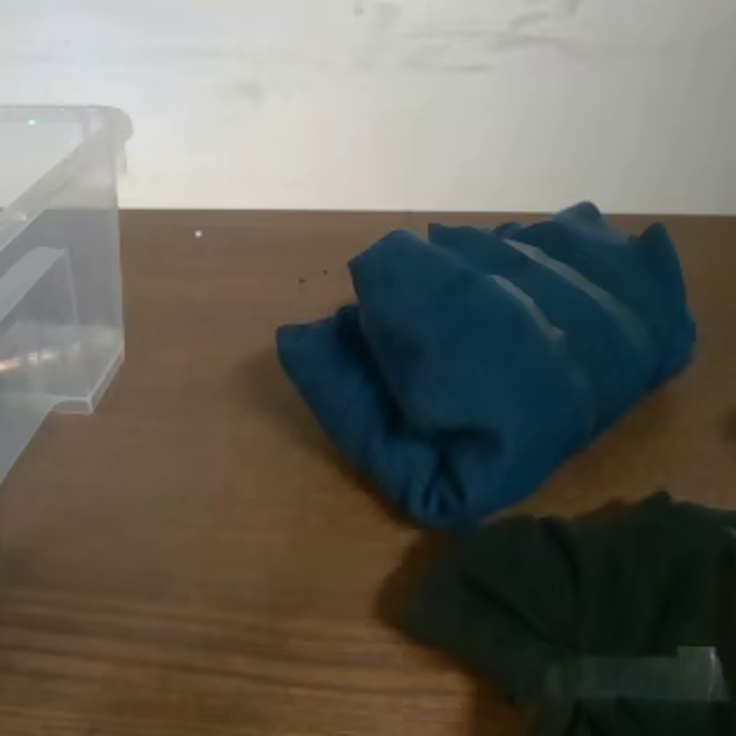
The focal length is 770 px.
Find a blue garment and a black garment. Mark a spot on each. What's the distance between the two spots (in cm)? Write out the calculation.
Blue garment: pixel (516, 325), depth: about 30.5 cm
Black garment: pixel (553, 591), depth: about 25.6 cm
Offset in the image plane: about 8.8 cm
Depth offset = 30.5 - 25.6 = 4.9 cm
Distance = sqrt(offset in the image plane^2 + depth offset^2) = sqrt(8.8^2 + 4.9^2) = 10.1 cm
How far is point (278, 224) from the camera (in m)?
0.60
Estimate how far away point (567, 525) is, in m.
0.28
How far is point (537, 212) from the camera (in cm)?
60.6
